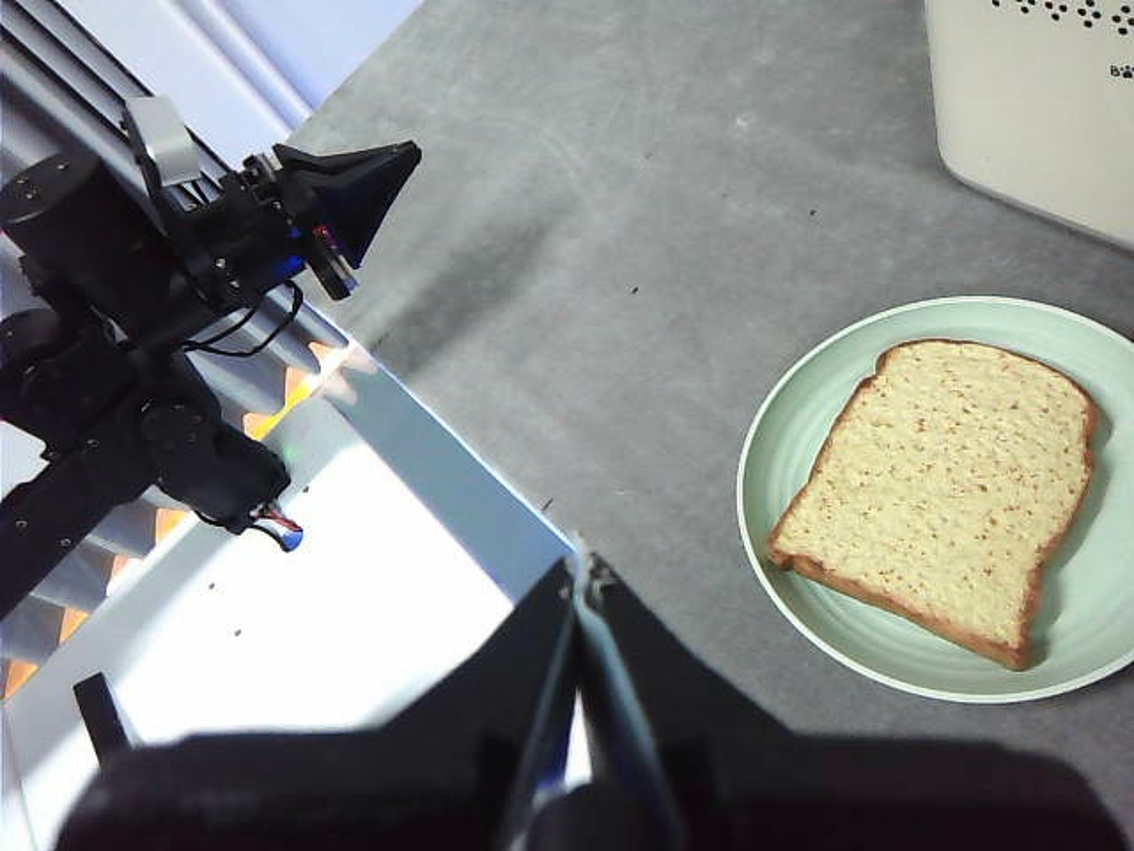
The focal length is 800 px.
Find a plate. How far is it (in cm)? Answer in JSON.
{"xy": [1085, 624], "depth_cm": 33.8}
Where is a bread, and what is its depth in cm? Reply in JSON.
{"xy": [934, 506], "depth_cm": 36.2}
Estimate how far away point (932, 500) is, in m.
0.364
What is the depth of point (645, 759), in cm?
7.9
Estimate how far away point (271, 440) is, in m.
0.602
